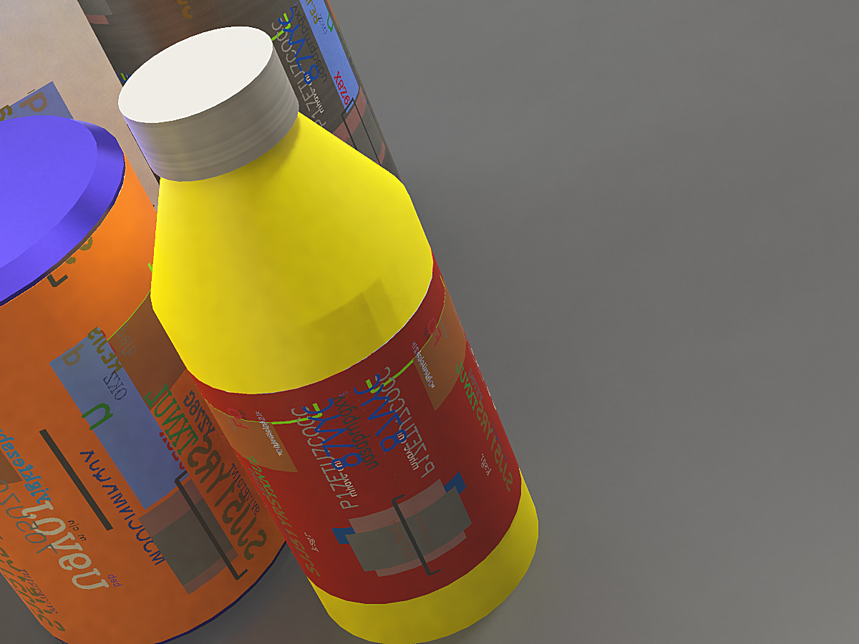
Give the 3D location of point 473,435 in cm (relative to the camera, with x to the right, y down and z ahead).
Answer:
(0.9, 2.4, 30.5)

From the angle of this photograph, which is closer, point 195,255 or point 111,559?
point 195,255

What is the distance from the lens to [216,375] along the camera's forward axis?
0.280 meters

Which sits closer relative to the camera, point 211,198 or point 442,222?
point 211,198

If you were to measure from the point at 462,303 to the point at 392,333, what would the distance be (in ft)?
0.440

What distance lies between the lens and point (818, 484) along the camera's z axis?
0.324 meters

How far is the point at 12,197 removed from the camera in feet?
0.996

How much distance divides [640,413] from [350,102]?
0.422 ft

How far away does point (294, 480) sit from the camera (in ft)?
0.967

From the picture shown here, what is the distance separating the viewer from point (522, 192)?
442 mm

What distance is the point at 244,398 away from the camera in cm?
28.1

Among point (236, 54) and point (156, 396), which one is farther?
point (156, 396)

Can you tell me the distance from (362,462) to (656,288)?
130 mm

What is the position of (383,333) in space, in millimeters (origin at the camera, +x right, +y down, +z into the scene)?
(-9, 2, 277)

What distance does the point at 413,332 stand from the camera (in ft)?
0.927

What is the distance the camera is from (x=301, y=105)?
0.403 meters

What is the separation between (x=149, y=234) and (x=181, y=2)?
0.294 ft
